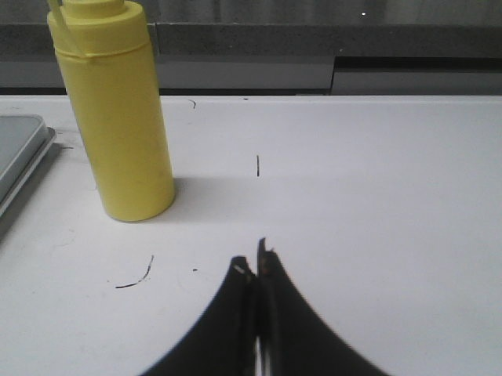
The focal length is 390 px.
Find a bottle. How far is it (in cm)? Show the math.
Pixel: (118, 117)
Endpoints: (74, 114), (159, 97)
Size in pixels = sqrt((159 - 74)^2 + (114 - 97)^2) = 87 px
Physical size ≈ 5.9 cm
Distance from the camera = focal length * physical size / size in pixels = 390 * 5.9 / 87 = 26.4 cm
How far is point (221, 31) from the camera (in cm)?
47.1
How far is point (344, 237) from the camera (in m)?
0.32
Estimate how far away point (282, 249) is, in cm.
30.6
